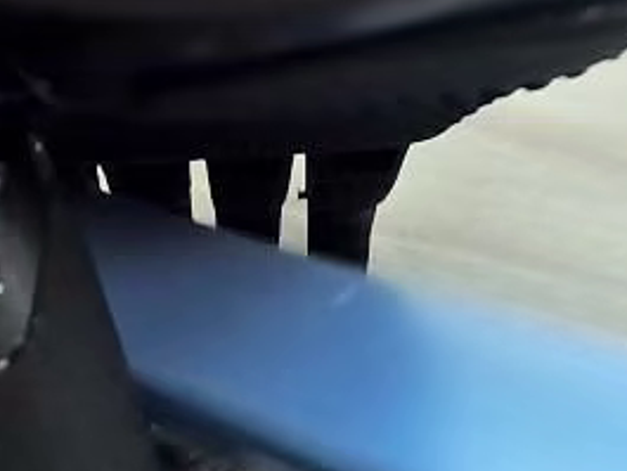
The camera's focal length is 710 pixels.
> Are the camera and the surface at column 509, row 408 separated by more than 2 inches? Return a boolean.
True
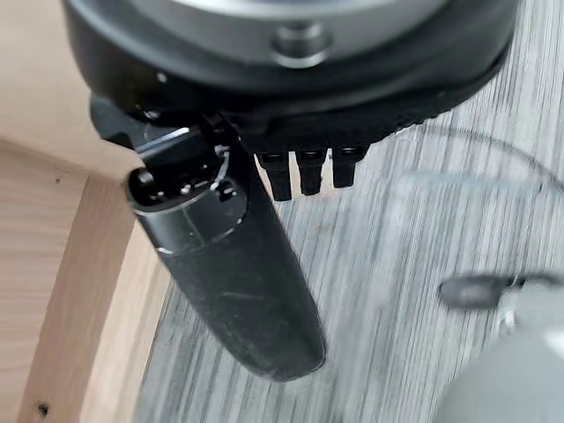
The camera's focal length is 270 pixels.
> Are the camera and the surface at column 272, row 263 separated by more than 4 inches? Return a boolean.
False
